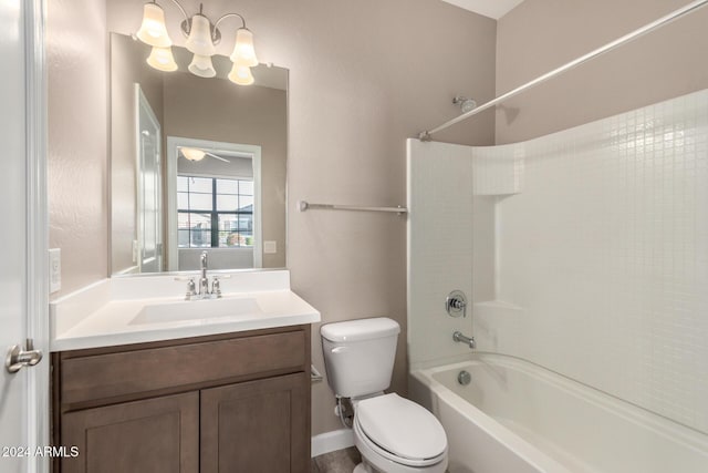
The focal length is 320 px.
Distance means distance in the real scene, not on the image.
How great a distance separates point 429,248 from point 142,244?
1.54 m

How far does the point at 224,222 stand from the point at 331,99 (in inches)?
34.6

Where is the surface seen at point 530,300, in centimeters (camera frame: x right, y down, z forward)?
(110, 40, 202)

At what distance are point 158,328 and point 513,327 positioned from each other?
1.98 meters

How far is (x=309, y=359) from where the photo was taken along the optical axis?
1253 millimetres

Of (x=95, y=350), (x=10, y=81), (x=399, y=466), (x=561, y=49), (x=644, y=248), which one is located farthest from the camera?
(x=561, y=49)

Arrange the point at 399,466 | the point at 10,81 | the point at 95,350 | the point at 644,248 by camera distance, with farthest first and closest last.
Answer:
1. the point at 644,248
2. the point at 399,466
3. the point at 95,350
4. the point at 10,81

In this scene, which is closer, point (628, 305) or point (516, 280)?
point (628, 305)

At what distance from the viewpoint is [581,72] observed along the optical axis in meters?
1.83

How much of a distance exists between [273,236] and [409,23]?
1.56 meters

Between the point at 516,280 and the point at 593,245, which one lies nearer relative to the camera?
the point at 593,245

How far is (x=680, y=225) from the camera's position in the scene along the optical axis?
4.55 ft

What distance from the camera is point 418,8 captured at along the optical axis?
2.03 meters

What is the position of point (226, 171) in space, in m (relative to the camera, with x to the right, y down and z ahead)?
(-0.64, -0.33, 1.62)

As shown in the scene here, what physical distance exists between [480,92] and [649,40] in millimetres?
891

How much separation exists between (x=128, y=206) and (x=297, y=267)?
816 mm

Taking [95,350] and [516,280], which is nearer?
[95,350]

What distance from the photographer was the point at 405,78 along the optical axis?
6.49ft

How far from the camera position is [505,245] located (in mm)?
2188

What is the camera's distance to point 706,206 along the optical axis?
1.31m

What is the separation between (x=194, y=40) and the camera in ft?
4.81

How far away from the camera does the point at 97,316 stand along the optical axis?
1197mm

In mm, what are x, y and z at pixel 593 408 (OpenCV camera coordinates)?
(1202, 860, 1621)
